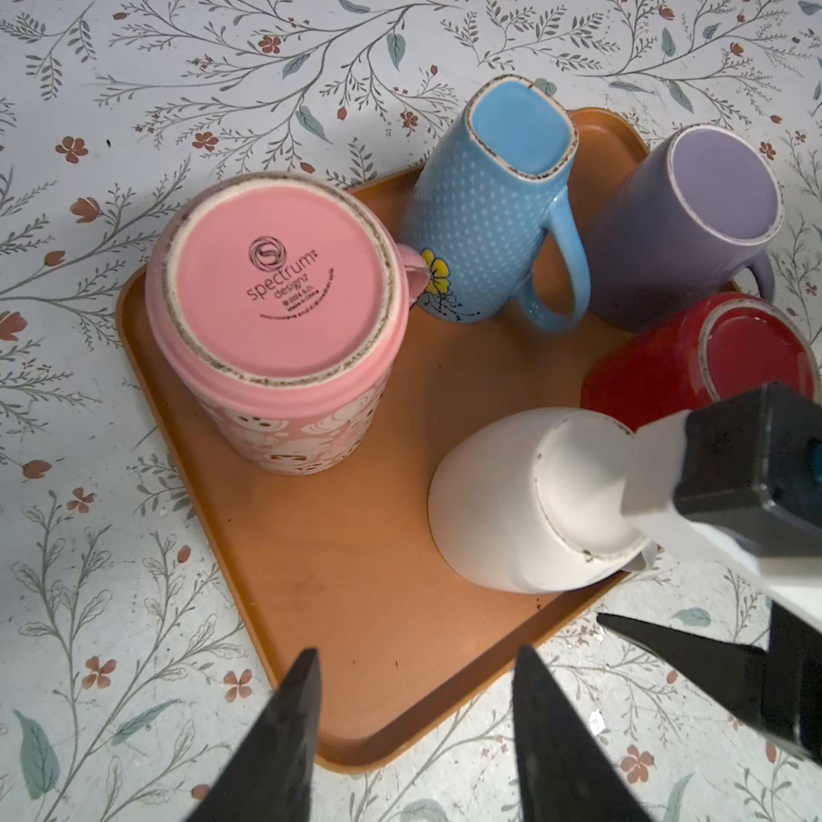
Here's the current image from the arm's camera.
Quick one: is the blue mug located at (490, 201) under 200 mm wide?
a) No
b) Yes
b
The white mug located at (531, 529) — depth?
a) 176 mm
b) 293 mm
c) 106 mm
d) 64 mm
a
